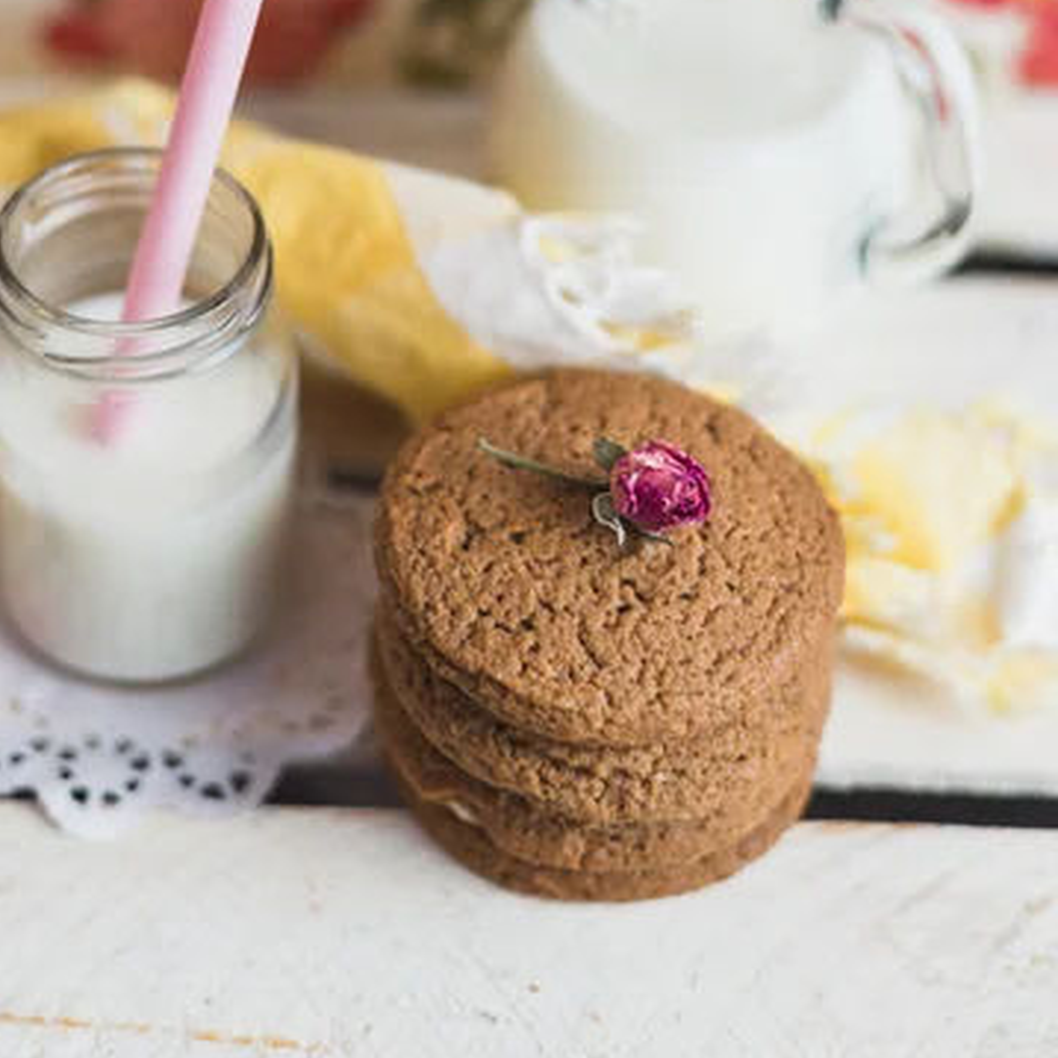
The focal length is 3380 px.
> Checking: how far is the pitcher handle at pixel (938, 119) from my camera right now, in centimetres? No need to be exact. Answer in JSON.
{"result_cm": 73}
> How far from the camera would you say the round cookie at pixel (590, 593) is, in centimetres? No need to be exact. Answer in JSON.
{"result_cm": 64}
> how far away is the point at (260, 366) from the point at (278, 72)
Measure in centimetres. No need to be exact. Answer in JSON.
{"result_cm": 15}
